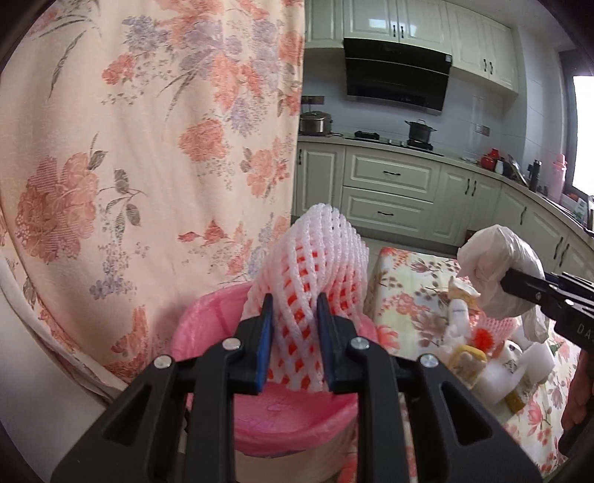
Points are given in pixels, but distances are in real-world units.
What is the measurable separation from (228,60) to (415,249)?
6.223 ft

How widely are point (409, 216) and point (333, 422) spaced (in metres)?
1.766

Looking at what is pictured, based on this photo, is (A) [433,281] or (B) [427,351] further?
(A) [433,281]

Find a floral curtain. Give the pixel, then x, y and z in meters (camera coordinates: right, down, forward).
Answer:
[149,149], at (-0.183, -0.120, 0.225)

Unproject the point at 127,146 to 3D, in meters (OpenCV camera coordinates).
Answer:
(-0.193, -0.113, 0.192)

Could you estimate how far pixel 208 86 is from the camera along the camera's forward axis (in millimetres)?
260

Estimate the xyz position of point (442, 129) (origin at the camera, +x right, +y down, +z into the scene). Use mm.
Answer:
(1379, -1091, 1625)

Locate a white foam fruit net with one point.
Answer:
(316,268)

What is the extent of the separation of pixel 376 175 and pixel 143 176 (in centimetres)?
164.8

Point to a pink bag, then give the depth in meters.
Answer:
(293, 416), 0.285 meters

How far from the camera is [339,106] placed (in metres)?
1.887

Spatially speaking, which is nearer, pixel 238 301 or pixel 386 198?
pixel 238 301

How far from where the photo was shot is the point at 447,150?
1.694 metres

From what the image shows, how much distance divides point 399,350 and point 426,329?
0.077 meters

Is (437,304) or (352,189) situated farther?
(352,189)

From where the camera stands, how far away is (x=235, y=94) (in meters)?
0.346

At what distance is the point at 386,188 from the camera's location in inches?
63.85

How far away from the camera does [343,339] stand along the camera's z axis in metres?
0.083

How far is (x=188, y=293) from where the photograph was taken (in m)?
0.349

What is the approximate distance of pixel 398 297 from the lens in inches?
16.37
